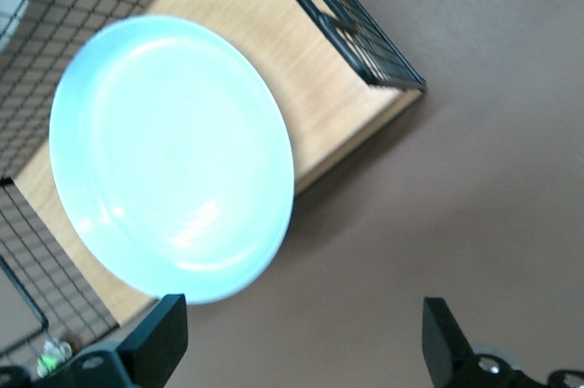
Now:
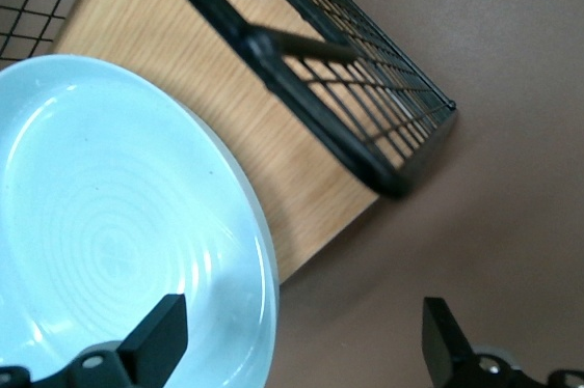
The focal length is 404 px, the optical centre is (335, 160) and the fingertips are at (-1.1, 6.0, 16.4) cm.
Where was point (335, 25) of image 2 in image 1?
[345, 11]
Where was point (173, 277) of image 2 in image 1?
[217, 174]
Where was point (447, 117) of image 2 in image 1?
[417, 89]
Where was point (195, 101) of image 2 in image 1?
[247, 54]
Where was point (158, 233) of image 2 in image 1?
[210, 143]
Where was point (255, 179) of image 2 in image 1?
[283, 109]
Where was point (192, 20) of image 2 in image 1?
[249, 0]
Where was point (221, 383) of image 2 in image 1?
[238, 256]
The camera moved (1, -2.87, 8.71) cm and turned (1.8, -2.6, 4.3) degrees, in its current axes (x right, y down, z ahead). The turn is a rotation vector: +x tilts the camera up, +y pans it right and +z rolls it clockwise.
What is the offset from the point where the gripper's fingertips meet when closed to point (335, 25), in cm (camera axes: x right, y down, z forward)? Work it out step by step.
Match in image 1: (345, 11)
Lens distortion: small
With the camera's turn undone = (345, 11) rotated by (-1.8, 2.6, -4.3) degrees = (353, 24)
Disparity in x = 353 − 335 = 18 px
Pixels from centre = 353 − 335 = 18 px
Depth = (focal length × move right − pixels from centre × move ahead) / disparity = (404 × 1 − 18 × 8.71) / 18 = (404 − 156.78) / 18 = 247.22 / 18 = 13.7 cm
Right of the camera = (x − centre x) × depth / focal length = (335 − 335) × 13.7 / 404 = 0.0 cm
Down from the camera = (y − centre y) × depth / focal length = (25 − 160) × 13.7 / 404 = -4.6 cm
Offset = (right, down, depth) − fingertips = (0.0, -4.6, 13.7) − (-1.1, 6.0, 16.4) = (1.1, -10.6, -2.7) cm
Between the fingers? no
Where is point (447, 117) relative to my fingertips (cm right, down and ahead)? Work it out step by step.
Match in image 1: (417, 89)
Lens distortion: small
With the camera's turn undone = (417, 89) rotated by (-1.8, 2.6, -4.3) degrees = (431, 95)
Disparity in y = 95 − 117 = -22 px
Pixels from centre = 95 − 160 = -65 px
Depth = (focal length × move down − pixels from centre × move ahead) / disparity = (404 × (-2.87) − (-65) × 8.71) / (-22) = (-1159.48 − (-566.15)) / (-22) = -593.33 / (-22) = 27.0 cm
Right of the camera = (x − centre x) × depth / focal length = (447 − 335) × 27.0 / 404 = 7.5 cm
Down from the camera = (y − centre y) × depth / focal length = (117 − 160) × 27.0 / 404 = -2.9 cm
Offset = (right, down, depth) − fingertips = (7.5, -2.9, 27.0) − (-1.1, 6.0, 16.4) = (8.6, -8.9, 10.6) cm
Between the fingers? no
